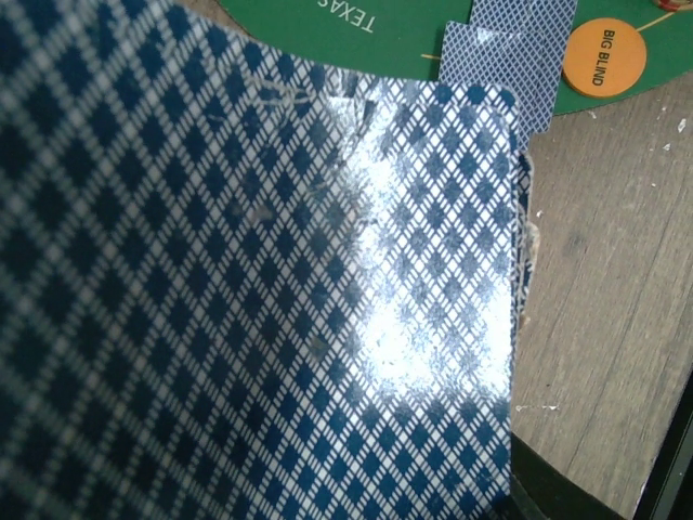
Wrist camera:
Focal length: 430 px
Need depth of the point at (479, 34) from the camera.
260 mm.
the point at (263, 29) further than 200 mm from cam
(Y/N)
Y.
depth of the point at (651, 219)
255 mm.
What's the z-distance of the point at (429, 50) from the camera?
270 mm.
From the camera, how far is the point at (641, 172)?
256 mm.
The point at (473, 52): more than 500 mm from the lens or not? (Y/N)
N.
